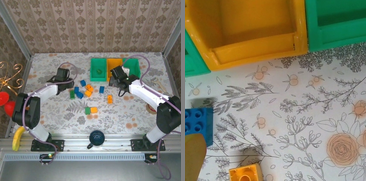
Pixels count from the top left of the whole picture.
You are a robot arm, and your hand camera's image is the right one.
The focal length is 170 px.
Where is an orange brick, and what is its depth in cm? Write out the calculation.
Location: (245, 174)
Endpoints: (229, 172), (261, 172)
Size in the image = 261 − 229 = 32 px
True size ≈ 3.6 cm
Distance = focal length × true size / size in the image = 170 × 3.6 / 32 = 19.1 cm
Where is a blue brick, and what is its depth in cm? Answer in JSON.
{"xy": [196, 122], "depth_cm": 20.3}
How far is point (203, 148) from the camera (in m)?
0.092
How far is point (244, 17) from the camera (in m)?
0.242
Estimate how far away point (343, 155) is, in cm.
20.7
